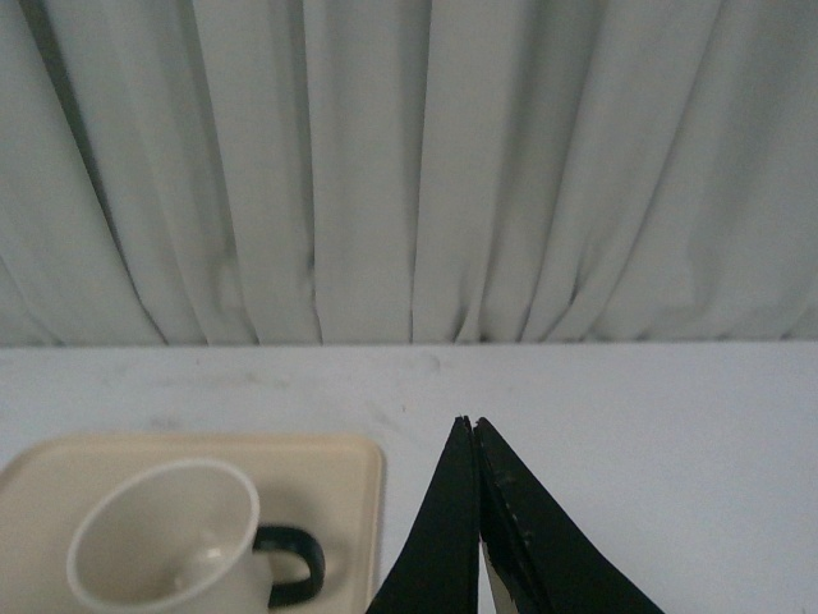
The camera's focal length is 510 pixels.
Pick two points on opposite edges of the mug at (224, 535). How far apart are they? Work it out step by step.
Physical size ≈ 12.2 cm
Opposite edges: (74, 535), (309, 535)
Size in the image = 309 - 74 = 235 px
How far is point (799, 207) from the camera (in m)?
0.475
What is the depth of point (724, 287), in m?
0.533
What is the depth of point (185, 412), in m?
0.491
